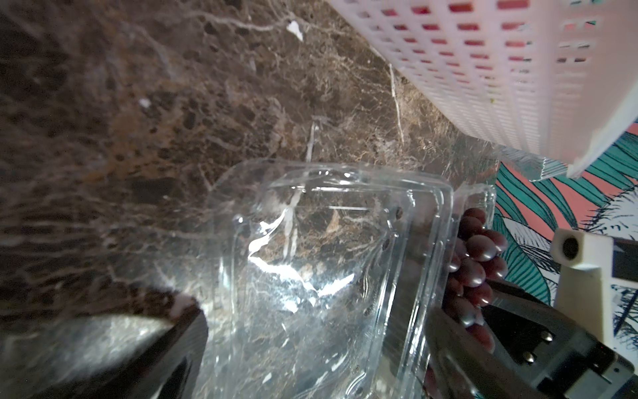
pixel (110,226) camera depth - 7.0 cm
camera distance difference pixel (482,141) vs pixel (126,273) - 30.9 cm
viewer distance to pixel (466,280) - 18.3 cm
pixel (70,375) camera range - 7.0 cm
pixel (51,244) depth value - 6.2 cm
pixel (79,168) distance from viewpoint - 6.3 cm
